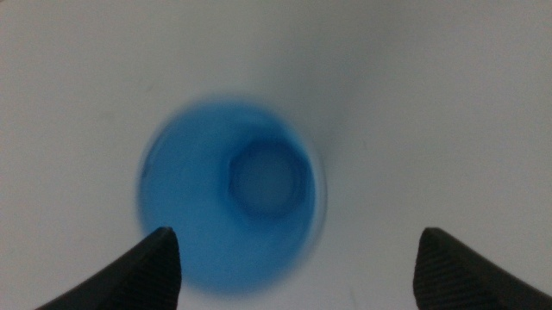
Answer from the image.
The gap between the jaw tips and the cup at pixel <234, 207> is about 0.104m.
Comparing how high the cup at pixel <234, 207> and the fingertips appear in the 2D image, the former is higher.
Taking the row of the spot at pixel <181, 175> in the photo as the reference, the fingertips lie below it.
